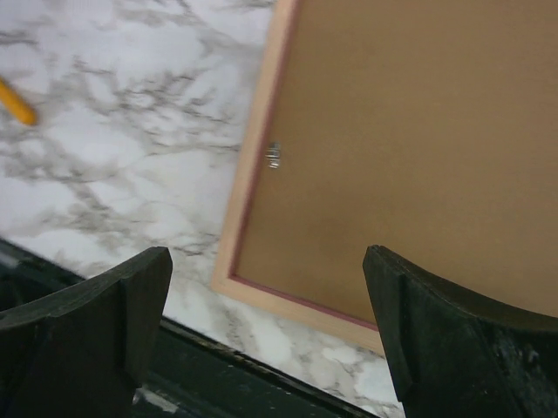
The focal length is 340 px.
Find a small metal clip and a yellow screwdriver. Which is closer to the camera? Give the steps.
Small metal clip: at (274, 150), depth ≈ 27.7 cm
Yellow screwdriver: at (12, 100), depth ≈ 37.1 cm
Depths: 27.7 < 37.1
Closer: small metal clip
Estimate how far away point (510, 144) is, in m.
0.225
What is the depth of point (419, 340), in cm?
9.3
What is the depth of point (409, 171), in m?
0.245
